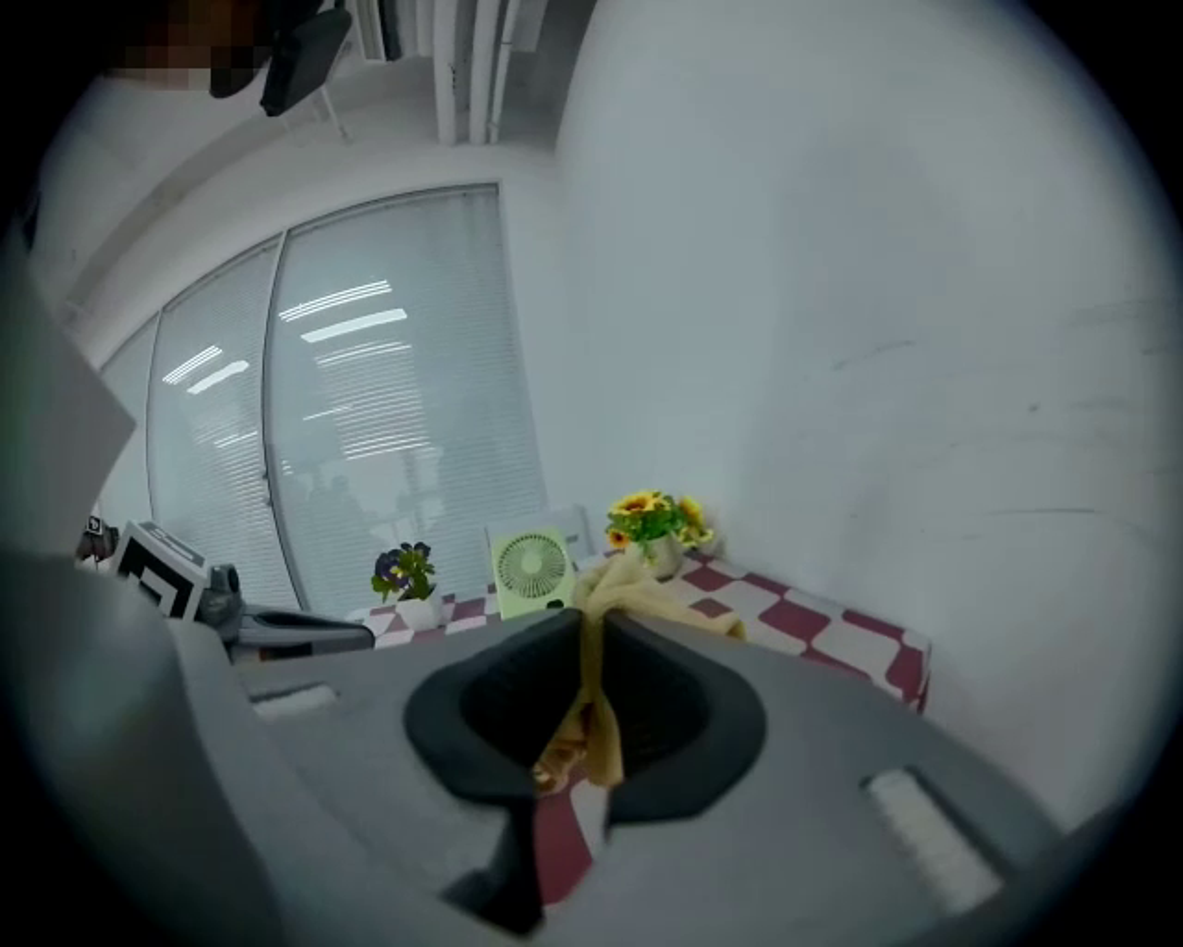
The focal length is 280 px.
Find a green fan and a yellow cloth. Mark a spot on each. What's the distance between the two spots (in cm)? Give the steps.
Green fan: pixel (531, 566), depth ≈ 44.8 cm
Yellow cloth: pixel (601, 596), depth ≈ 11.2 cm
Offset in the image plane ≈ 15.1 cm
Depth offset = 44.8 - 11.2 = 33.6 cm
Straight-line distance = sqrt(offset in the image plane^2 + depth offset^2) = sqrt(15.1^2 + 33.6^2) = 36.8 cm
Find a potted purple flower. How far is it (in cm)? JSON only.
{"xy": [403, 570], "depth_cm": 39.7}
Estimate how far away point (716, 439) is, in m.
0.47
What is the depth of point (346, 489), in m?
0.83
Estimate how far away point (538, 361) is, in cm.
98.8
